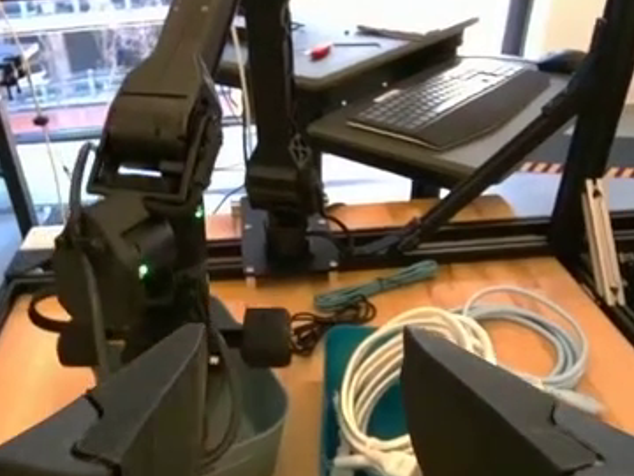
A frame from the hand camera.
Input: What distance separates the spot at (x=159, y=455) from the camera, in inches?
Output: Depth: 2.8in.
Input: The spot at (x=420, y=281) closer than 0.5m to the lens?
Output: no
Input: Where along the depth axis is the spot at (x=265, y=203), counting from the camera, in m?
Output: Maybe 0.701m.
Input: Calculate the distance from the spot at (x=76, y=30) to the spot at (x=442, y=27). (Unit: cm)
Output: roughly 255.0cm
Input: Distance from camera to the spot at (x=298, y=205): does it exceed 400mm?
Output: yes
